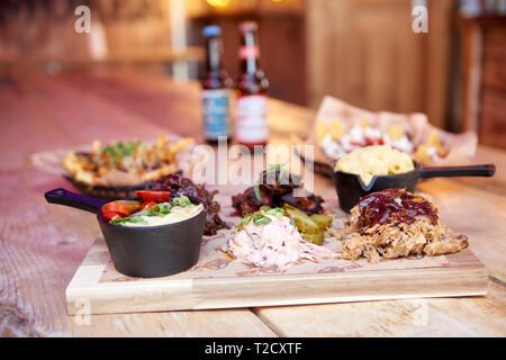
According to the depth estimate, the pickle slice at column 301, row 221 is 941 mm from the camera.
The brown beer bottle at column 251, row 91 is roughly 49 mm across.
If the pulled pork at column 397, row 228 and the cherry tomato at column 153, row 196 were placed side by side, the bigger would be the pulled pork.
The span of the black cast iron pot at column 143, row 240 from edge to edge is 99 mm.
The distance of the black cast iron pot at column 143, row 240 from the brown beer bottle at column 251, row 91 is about 602 mm.
